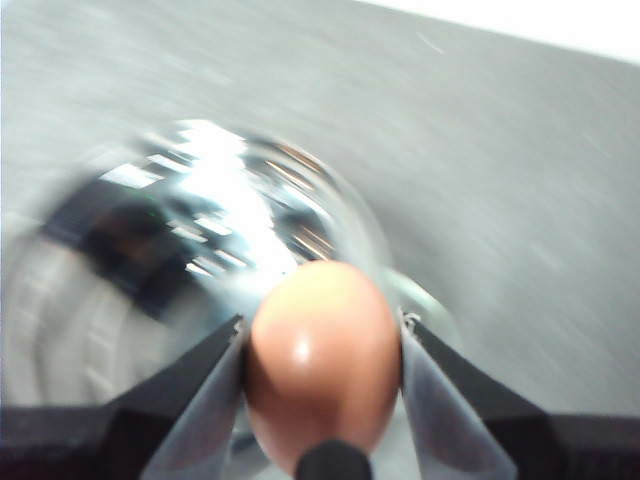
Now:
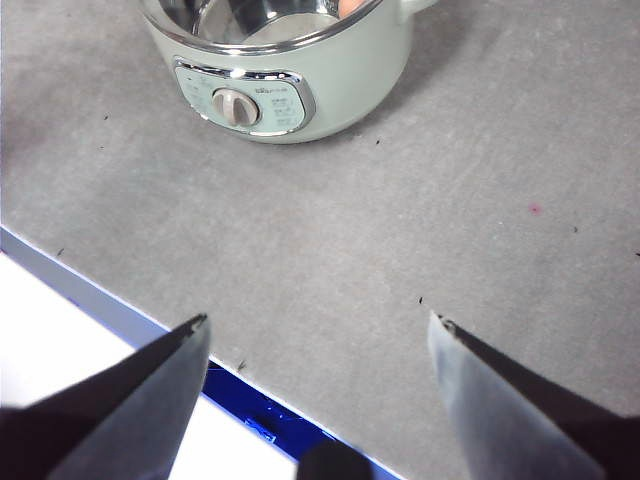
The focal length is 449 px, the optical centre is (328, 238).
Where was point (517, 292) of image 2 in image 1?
out of view
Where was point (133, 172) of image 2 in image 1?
out of view
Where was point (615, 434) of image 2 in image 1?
on the gripper
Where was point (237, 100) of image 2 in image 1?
out of view
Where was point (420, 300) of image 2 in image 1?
out of view
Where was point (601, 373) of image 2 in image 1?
out of view
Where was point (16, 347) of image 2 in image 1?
out of view
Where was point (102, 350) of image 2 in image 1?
out of view
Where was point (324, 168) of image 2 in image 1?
out of view
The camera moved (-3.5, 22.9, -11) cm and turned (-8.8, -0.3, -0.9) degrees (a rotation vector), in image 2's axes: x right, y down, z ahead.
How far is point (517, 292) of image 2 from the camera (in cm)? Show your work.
Match in image 1: out of view, so can't triangulate
Depth by eye: about 37.8 cm
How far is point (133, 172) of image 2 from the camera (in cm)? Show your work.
Match in image 1: out of view, so can't triangulate
Depth by eye: about 46.6 cm
